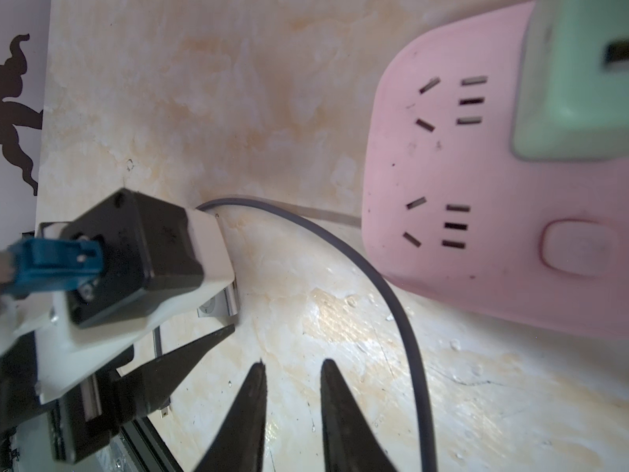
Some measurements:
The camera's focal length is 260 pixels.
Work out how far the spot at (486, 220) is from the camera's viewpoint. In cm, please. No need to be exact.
10 cm
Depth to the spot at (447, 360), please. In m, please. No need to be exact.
0.13 m
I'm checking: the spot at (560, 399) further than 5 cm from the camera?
Yes
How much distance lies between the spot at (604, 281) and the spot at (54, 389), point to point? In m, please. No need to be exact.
0.21 m
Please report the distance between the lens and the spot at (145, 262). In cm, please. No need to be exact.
8 cm
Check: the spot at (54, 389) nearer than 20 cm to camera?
Yes
